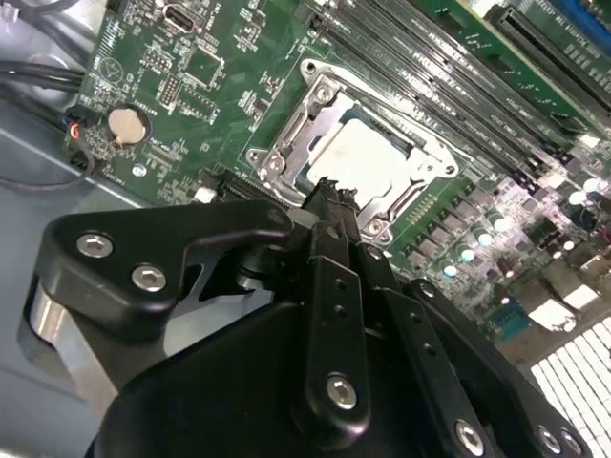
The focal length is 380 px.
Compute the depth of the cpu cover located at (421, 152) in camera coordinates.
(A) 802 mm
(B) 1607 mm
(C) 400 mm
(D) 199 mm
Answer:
D
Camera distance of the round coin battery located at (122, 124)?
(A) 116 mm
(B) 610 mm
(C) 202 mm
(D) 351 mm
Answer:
C
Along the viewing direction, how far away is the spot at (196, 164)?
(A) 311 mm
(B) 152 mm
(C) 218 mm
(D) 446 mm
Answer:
C
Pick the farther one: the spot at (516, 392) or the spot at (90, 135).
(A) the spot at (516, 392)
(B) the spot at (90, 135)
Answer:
B
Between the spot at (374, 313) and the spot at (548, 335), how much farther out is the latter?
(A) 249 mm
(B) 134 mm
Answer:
B
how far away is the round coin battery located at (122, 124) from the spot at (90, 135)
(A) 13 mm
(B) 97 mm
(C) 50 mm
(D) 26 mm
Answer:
D
